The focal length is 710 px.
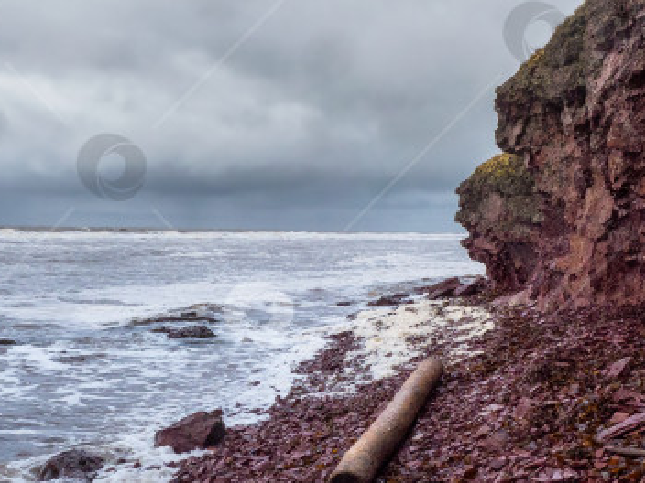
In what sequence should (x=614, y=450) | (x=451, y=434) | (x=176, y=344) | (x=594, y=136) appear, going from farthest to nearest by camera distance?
(x=176, y=344) > (x=594, y=136) > (x=451, y=434) > (x=614, y=450)

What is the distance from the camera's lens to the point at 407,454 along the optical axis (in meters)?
10.4

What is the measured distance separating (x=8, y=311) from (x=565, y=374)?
97.8ft

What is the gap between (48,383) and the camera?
2060 cm

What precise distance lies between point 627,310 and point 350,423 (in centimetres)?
640

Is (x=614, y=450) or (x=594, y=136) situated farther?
(x=594, y=136)

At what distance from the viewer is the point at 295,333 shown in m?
29.5

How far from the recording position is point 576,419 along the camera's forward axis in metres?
9.42

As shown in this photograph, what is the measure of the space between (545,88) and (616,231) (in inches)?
271

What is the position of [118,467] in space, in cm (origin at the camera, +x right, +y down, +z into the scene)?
(-362, 402, 1331)

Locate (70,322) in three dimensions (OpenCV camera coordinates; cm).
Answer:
(-1087, 346, 3205)

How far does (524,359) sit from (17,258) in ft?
239

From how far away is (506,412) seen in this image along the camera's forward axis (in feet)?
35.4

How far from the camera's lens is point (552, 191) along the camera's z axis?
21760mm

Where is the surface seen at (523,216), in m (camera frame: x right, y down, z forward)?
(7.44, -0.95, 25.88)

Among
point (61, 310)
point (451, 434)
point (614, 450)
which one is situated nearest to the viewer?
point (614, 450)

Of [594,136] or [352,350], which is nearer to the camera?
[594,136]

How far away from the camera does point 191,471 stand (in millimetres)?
12975

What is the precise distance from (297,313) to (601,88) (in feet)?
76.0

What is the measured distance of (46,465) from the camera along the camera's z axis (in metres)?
13.0

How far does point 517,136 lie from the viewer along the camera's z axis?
22901mm

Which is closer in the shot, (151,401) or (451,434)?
(451,434)

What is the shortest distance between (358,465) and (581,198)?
11.1 meters
